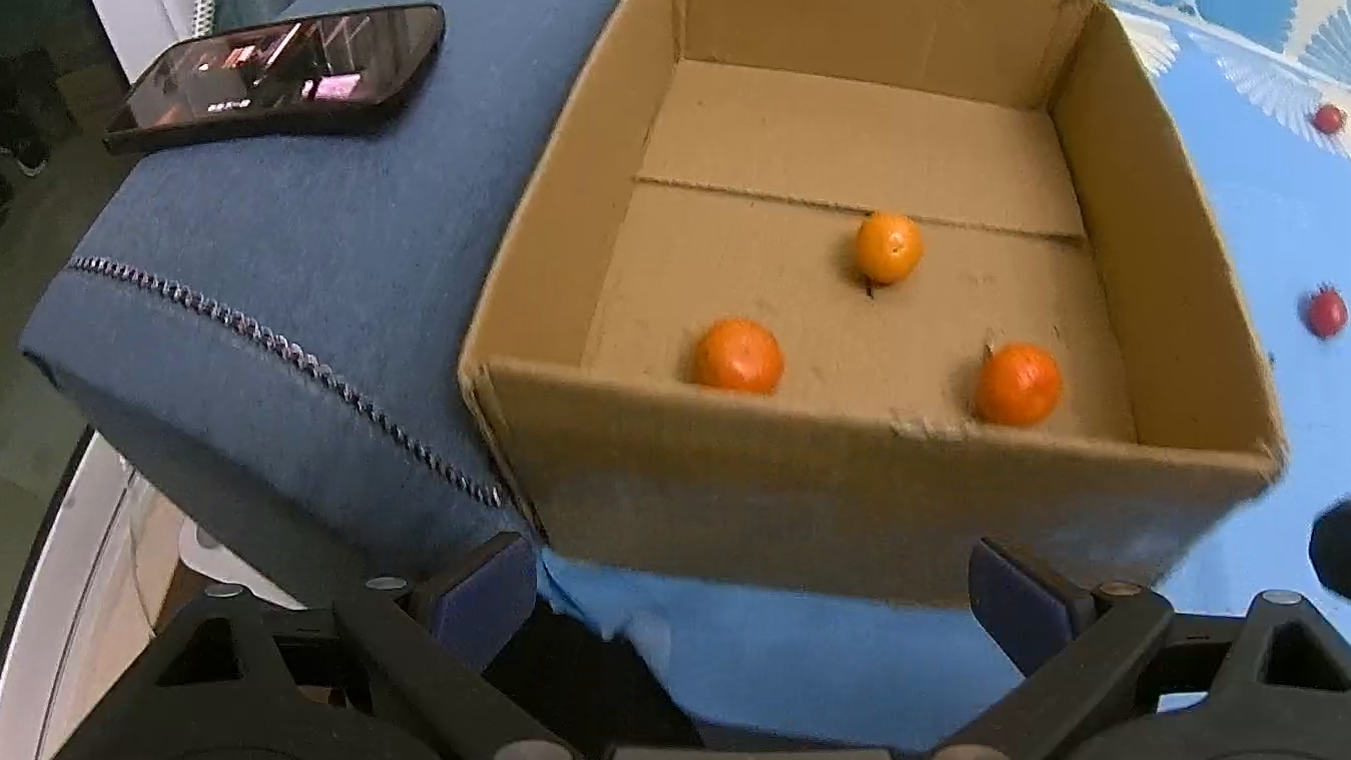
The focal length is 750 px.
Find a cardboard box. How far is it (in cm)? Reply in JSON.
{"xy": [768, 89], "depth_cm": 46.8}
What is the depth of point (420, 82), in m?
0.255
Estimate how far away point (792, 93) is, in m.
0.468
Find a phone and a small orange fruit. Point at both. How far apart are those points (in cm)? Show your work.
Phone: at (340, 71), depth ≈ 24.3 cm
Small orange fruit: at (735, 356), depth ≈ 30.8 cm
Offset across the image ≈ 19.0 cm
Depth offset = 30.8 − 24.3 = 6.5 cm
Distance = √(offset across the image² + depth offset²) = √(19.0² + 6.5²) = 20.1 cm
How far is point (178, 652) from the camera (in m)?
0.067
